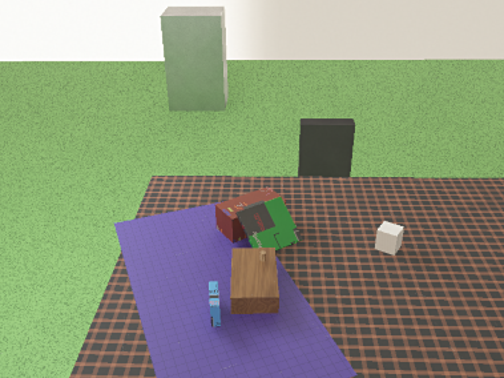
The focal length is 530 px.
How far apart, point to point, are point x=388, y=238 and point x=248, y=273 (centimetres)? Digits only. 24.7
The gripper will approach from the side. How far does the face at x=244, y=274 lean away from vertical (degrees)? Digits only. 90
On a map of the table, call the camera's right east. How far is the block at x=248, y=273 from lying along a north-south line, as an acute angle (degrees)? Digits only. 0
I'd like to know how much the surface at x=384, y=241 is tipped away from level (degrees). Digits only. 90
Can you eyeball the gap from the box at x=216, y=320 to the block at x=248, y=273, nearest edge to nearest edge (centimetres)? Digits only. 1.6
